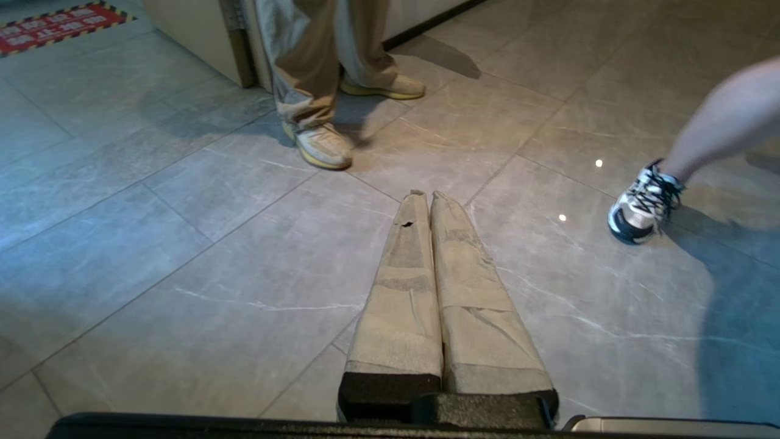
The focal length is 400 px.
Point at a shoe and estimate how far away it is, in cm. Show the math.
Location: (640, 211)
Edges: (617, 238), (671, 176)
Size in the image = √((671 − 617)² + (238 − 176)²) = 82 px
Real size ≈ 19.9 cm
Distance = focal length × real size ÷ size in the image = 400 × 19.9 ÷ 82 = 97.1 cm
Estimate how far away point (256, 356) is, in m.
0.785
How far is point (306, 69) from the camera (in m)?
1.104
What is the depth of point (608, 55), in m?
1.771
